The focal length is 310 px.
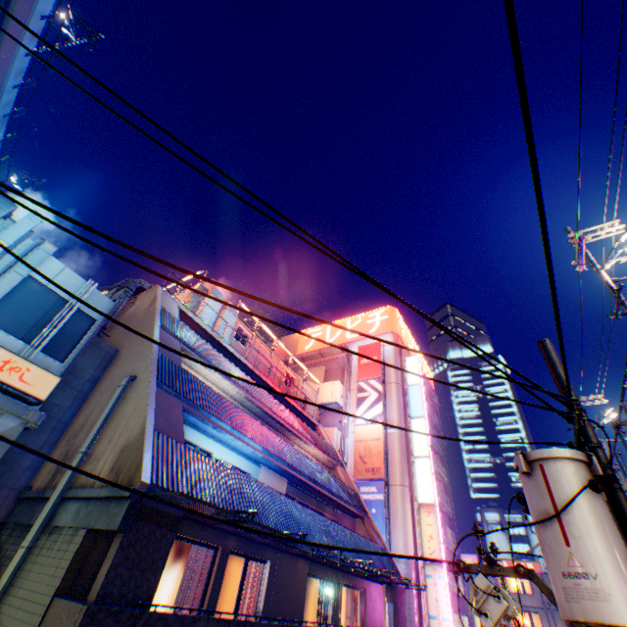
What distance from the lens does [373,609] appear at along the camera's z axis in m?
16.2

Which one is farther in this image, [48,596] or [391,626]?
[391,626]

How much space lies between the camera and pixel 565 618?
3.19 metres

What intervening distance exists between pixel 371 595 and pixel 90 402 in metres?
16.9

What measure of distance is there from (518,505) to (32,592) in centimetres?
7752

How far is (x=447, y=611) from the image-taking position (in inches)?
774

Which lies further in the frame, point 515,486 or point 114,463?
point 515,486

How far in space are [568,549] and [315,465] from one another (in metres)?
16.1

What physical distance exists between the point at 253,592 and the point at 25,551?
276 inches

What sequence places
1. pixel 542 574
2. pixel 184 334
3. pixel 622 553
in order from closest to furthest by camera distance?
1. pixel 622 553
2. pixel 184 334
3. pixel 542 574

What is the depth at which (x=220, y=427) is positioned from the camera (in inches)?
464

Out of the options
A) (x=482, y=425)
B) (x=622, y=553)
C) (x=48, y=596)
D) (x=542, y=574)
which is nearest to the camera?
(x=622, y=553)

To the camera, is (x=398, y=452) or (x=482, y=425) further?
(x=482, y=425)

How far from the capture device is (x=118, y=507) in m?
6.70

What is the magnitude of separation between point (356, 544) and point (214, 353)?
11.7 metres

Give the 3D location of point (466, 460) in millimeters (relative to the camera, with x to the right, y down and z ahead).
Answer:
(34204, 32892, 69938)

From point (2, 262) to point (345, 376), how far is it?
2663cm

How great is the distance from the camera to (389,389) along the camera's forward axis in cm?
3000

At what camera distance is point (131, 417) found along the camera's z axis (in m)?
8.87

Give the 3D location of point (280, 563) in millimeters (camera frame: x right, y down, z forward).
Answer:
(-1210, 9232, 11562)

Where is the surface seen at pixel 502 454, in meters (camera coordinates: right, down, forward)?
(40.57, 30.24, 67.44)

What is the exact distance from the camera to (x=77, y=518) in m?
7.15

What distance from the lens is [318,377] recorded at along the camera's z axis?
33.7 meters
